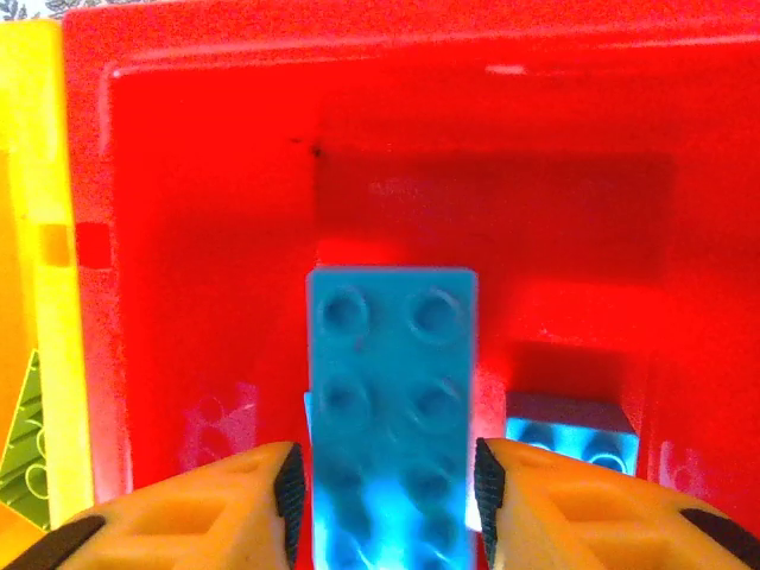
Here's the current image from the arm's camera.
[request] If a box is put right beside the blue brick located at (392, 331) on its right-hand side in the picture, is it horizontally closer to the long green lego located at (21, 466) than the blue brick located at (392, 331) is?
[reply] No
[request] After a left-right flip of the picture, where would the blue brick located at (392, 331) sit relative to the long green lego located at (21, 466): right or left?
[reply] Left
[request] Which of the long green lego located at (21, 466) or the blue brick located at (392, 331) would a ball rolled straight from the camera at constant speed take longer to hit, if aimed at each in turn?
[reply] The long green lego
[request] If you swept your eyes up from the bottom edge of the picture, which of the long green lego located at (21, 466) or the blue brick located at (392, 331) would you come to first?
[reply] The long green lego
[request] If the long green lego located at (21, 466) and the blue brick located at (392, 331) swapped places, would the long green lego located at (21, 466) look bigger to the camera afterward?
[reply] Yes
